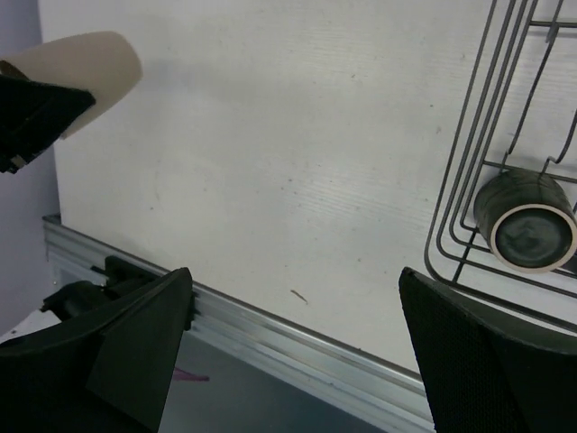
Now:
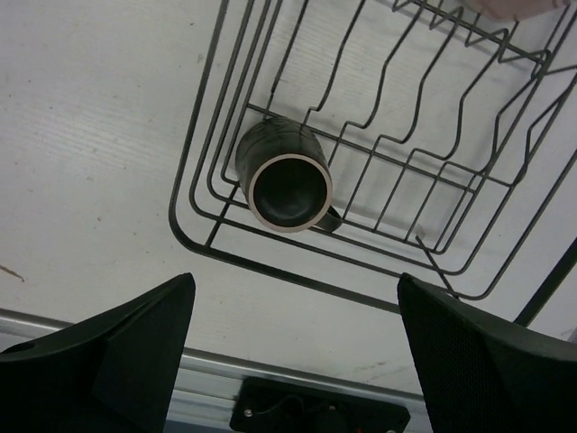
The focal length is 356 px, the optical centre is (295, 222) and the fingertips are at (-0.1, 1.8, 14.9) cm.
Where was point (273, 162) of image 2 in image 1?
[514, 211]
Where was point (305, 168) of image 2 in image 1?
[547, 216]
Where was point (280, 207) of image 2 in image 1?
[523, 251]
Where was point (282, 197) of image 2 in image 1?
[524, 242]
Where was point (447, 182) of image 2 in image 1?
out of view
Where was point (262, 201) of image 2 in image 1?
[505, 245]
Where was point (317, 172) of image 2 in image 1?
[561, 219]
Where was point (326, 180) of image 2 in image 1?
[571, 226]
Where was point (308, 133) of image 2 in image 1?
[548, 182]
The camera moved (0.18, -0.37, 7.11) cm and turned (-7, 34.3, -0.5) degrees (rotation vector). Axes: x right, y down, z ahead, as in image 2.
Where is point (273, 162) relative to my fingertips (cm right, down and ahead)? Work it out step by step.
Same point in image 1: (514, 211)
Lens distortion: small, but the parallax is too slight for a reliable depth
Depth: about 20.2 cm
Right of the camera = (x - centre x) * depth / focal length = (273 - 295) * 20.2 / 356 = -1.2 cm
Down from the camera = (y - centre y) * depth / focal length = (162 - 222) * 20.2 / 356 = -3.4 cm
From the fingertips = (right, down, depth) - fingertips = (-1.2, -3.4, 20.2) - (-0.1, 1.8, 14.9) = (-1.1, -5.2, 5.3) cm
Is that point where the fingertips would close? no
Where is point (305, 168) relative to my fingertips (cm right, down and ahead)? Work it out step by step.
Same point in image 1: (547, 216)
Lens distortion: small
Without the rotation = (547, 216) rotated by (7, -34.3, 0.5) degrees = (302, 177)
Parallax in y = 177 - 168 = 9 px, too small to triangulate
Depth: about 20.6 cm
Right of the camera = (x - centre x) * depth / focal length = (305 - 295) * 20.6 / 356 = 0.6 cm
Down from the camera = (y - centre y) * depth / focal length = (168 - 222) * 20.6 / 356 = -3.1 cm
From the fingertips = (right, down, depth) - fingertips = (0.6, -3.1, 20.6) - (-0.1, 1.8, 14.9) = (0.7, -4.9, 5.7) cm
Is that point where the fingertips would close? no
